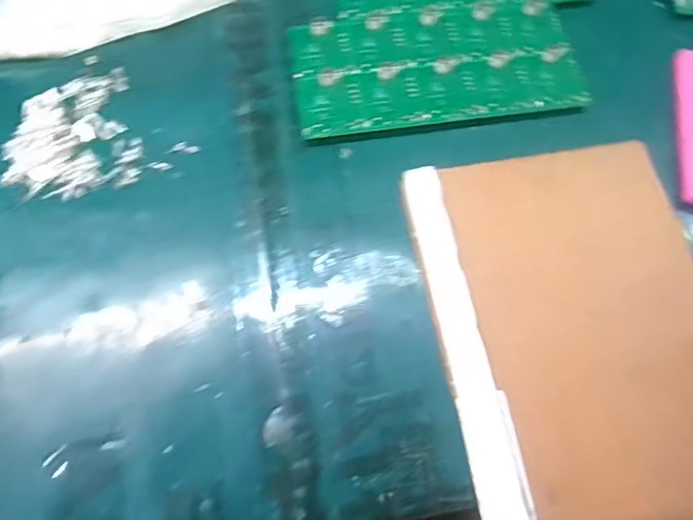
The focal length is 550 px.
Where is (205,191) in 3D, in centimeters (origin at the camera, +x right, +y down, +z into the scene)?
(-9.8, -5.1, 39.9)

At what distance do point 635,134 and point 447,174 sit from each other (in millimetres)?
165

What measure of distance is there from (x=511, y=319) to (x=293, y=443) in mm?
160

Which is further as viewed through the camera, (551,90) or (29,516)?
(551,90)

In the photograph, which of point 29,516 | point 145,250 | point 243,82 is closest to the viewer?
point 29,516

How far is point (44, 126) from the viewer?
1.355ft

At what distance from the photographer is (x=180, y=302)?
0.377m

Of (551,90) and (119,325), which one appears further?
(551,90)

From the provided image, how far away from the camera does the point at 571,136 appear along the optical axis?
0.430 meters

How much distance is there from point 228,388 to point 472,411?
151 millimetres

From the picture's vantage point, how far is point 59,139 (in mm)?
410

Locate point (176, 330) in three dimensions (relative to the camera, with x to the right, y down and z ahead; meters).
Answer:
(-0.107, 0.043, 0.370)

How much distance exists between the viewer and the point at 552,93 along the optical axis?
42.0cm

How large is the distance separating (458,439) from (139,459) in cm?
18.8

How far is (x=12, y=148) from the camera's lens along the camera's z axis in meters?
0.405

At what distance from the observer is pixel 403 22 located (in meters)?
0.438

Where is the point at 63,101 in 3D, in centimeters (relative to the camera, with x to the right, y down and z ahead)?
(-20.9, -12.0, 42.0)

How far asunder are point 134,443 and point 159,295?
0.090 m

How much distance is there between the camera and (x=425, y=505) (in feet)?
1.109

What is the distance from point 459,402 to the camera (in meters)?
0.349

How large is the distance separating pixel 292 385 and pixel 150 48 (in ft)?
0.936

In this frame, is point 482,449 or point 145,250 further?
point 145,250

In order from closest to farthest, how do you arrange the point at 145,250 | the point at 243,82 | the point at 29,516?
1. the point at 29,516
2. the point at 145,250
3. the point at 243,82
